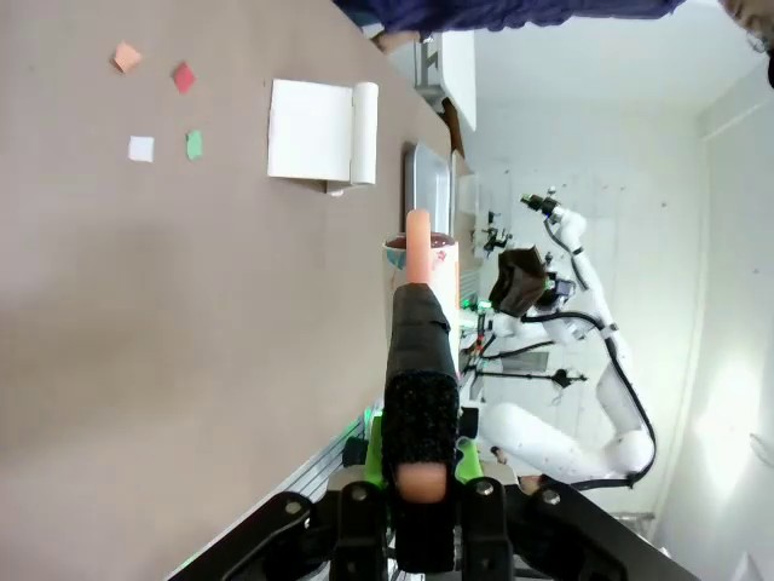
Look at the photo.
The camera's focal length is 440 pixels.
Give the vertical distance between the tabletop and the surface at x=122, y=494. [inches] 0.0 inches
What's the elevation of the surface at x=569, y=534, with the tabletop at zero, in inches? 10.6 inches
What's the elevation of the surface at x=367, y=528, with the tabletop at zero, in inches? 8.9 inches
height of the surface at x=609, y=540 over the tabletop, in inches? 10.9 inches
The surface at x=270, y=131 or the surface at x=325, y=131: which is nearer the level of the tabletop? The surface at x=270, y=131
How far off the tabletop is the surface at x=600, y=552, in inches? 10.9 inches
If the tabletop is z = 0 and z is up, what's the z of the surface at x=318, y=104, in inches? 1.5 inches
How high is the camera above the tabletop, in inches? 10.0 inches
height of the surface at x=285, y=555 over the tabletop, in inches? 8.2 inches
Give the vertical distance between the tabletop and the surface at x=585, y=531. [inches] 10.7 inches
